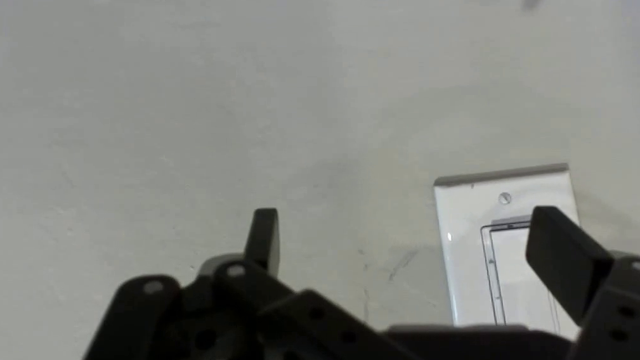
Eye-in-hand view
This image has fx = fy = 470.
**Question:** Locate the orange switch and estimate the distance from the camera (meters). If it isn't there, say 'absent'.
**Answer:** absent

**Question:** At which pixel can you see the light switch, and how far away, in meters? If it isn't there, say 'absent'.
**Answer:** [463, 241], 0.277 m

